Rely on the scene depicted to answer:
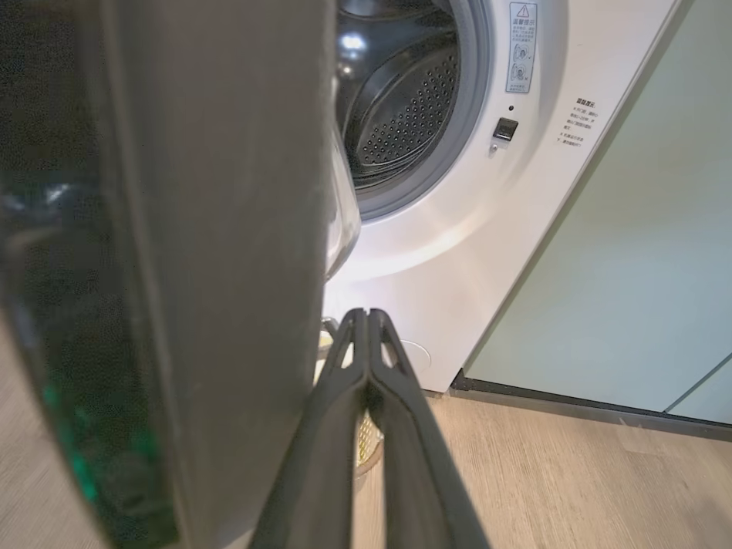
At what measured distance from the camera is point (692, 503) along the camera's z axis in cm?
66.1

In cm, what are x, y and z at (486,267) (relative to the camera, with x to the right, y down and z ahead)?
(15.9, -0.8, 50.5)

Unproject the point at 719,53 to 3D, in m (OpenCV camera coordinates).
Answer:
(0.336, -0.210, 0.333)

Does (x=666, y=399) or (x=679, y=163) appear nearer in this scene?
(x=679, y=163)

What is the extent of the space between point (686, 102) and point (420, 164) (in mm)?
276

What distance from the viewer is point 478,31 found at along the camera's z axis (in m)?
0.35

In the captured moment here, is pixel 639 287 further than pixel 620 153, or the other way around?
pixel 639 287

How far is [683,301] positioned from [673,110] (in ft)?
0.98

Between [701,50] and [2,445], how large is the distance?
944 millimetres

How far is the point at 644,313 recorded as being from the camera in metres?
0.55

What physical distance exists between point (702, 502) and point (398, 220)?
2.563 ft

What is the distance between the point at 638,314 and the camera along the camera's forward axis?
548 mm

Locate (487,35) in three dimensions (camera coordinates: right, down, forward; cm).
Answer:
(11.6, -22.9, 35.3)

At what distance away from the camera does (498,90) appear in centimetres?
38.4

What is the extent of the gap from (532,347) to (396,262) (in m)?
0.27

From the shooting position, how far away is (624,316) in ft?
1.81

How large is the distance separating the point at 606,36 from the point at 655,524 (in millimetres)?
746

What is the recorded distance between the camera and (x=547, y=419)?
737mm

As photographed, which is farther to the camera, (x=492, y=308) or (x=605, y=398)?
(x=605, y=398)

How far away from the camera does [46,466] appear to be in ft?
1.61

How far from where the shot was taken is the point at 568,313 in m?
0.55

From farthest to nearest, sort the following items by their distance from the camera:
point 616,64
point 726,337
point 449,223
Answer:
point 726,337 > point 449,223 > point 616,64

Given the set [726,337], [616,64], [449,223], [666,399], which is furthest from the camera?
[666,399]
